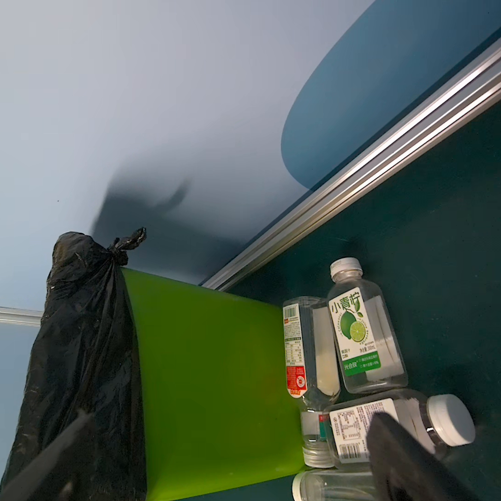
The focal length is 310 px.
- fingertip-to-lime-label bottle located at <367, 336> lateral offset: 17.4 centimetres right
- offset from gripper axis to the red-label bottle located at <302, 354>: 11.2 centimetres right, 21.6 centimetres down
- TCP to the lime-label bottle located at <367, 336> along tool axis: 22.6 centimetres
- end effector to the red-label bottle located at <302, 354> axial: 25.7 centimetres
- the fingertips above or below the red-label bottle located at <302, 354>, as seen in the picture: below
